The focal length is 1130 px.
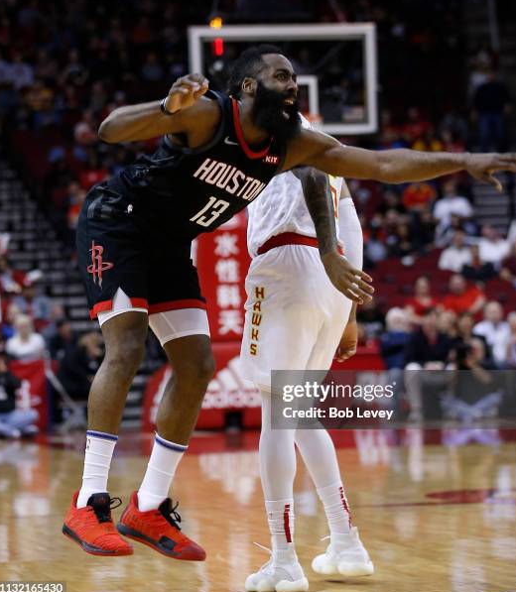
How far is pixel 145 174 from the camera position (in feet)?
16.6

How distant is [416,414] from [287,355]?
911 cm

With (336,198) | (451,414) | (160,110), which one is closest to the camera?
(160,110)

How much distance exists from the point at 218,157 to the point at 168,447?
4.59 feet

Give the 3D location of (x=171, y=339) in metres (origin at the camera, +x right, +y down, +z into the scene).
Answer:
(-0.41, 0.20, 5.28)

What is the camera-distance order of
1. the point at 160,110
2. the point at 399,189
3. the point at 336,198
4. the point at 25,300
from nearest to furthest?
the point at 160,110
the point at 336,198
the point at 25,300
the point at 399,189

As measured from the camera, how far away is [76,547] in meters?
6.23

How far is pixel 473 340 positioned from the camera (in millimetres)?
14880

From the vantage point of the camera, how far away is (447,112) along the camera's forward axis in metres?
24.3

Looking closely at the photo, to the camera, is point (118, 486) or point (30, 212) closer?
point (118, 486)

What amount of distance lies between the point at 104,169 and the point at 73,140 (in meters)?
1.45

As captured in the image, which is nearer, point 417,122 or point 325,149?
point 325,149

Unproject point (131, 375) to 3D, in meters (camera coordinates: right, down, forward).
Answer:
(-0.55, 0.35, 4.94)

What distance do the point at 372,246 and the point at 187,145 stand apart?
559 inches

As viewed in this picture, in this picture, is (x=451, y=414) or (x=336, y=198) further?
(x=451, y=414)

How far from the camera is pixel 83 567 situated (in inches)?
223

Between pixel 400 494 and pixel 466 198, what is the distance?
501 inches

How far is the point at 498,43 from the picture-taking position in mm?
25916

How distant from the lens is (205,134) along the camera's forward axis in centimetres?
481

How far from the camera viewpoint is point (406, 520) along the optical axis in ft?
23.2

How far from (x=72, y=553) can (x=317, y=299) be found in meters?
1.99

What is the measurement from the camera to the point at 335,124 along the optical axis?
14.0m

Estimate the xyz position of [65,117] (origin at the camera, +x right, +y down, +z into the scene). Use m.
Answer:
(-3.66, -3.40, 21.55)
